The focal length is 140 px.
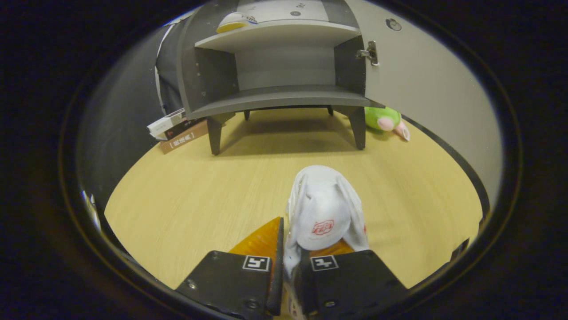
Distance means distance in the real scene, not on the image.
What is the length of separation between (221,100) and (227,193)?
0.259m

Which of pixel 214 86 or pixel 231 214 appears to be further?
pixel 214 86

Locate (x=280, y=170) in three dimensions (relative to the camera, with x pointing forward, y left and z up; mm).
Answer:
(267, 14, -19)

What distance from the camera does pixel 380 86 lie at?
158mm

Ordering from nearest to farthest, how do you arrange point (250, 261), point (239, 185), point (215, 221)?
1. point (250, 261)
2. point (215, 221)
3. point (239, 185)

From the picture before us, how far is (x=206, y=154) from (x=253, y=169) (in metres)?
0.166

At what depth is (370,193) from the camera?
198mm

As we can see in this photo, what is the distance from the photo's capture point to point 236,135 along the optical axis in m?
0.424

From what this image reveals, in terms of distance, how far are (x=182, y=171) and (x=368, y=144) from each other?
469 millimetres

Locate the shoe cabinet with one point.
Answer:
(275, 95)

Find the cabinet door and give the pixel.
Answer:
[426,88]

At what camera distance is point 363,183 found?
218 millimetres

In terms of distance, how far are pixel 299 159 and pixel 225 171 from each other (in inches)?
6.09

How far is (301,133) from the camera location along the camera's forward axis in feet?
1.304

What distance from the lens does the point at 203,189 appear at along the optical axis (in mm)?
223

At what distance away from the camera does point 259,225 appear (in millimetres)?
164

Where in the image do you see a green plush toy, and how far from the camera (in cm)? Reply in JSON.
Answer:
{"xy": [383, 120], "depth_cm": 29.7}

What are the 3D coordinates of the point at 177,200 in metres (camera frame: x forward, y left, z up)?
(0.193, 0.202, -0.081)

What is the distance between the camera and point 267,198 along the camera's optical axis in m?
0.206

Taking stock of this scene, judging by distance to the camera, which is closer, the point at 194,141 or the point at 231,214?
the point at 231,214

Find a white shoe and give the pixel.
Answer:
(324, 211)

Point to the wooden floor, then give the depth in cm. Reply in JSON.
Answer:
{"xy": [186, 195], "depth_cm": 20.5}
